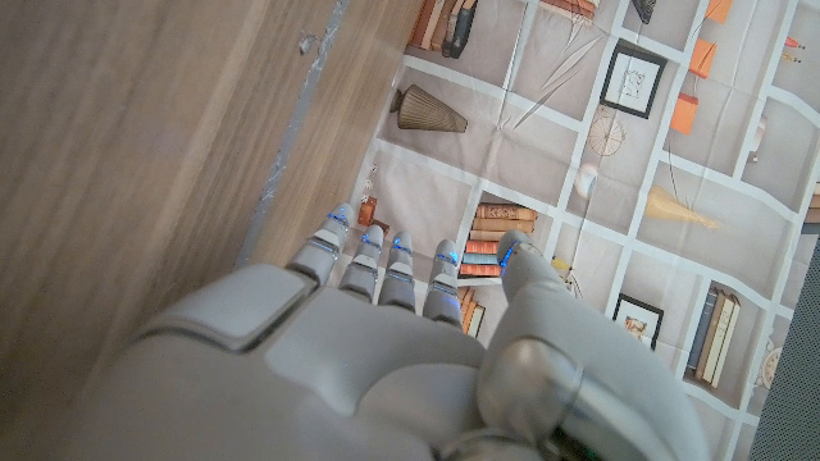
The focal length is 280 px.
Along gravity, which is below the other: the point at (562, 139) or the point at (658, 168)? It's the point at (562, 139).
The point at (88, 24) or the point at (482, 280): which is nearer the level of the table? The point at (88, 24) is lower.
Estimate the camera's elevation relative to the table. It's 4.3 inches up.
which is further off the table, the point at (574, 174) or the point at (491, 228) The point at (574, 174) is higher.
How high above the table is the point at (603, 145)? Its height is 15.4 inches.
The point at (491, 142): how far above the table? Its height is 7.8 inches.
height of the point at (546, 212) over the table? Its height is 13.1 inches.
